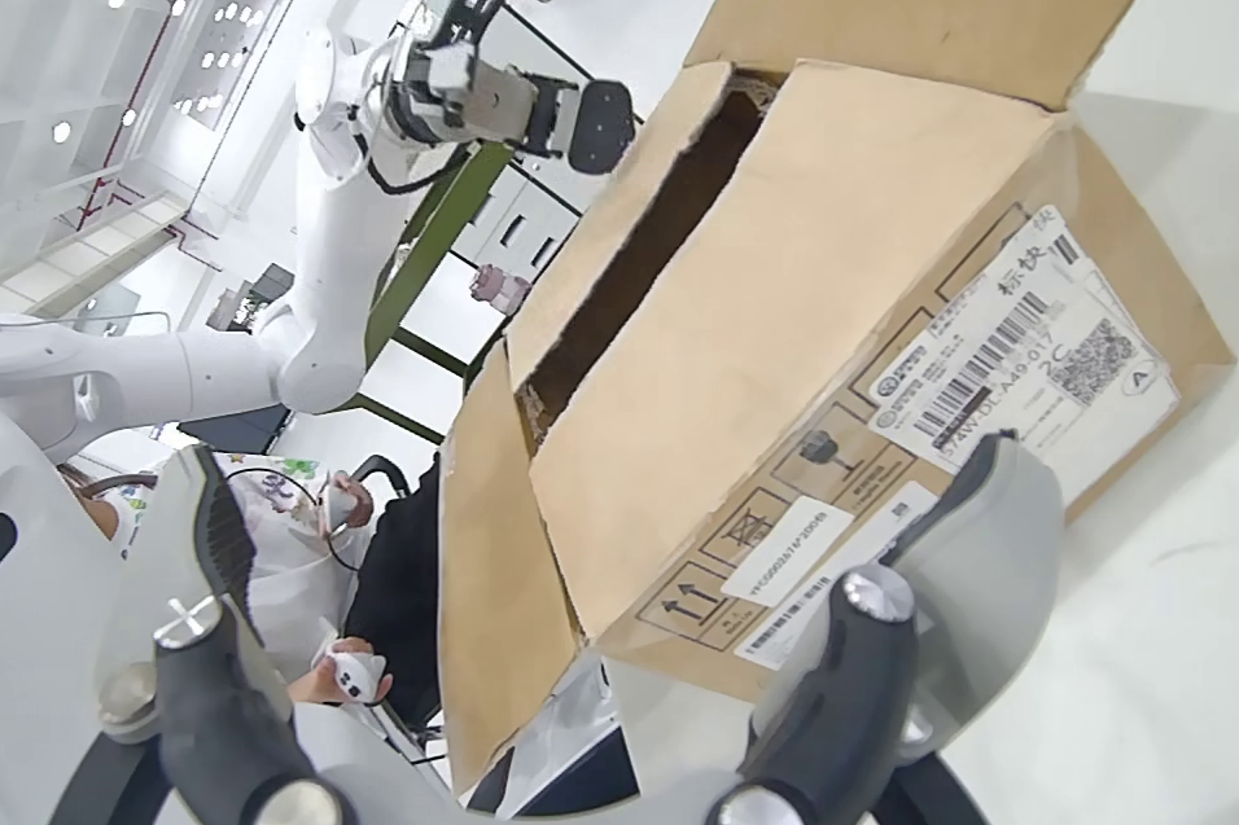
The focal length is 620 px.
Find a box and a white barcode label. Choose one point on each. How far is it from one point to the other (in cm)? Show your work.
Box: at (861, 249), depth ≈ 20.0 cm
White barcode label: at (1038, 349), depth ≈ 19.5 cm
Difference in the image plane ≈ 6.8 cm
Depth difference = 20.0 - 19.5 = 0.5 cm
Distance = √(difference in the image plane² + depth difference²) = √(6.8² + 0.5²) = 6.8 cm
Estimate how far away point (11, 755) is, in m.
0.311
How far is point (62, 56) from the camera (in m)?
4.857
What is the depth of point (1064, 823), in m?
0.209
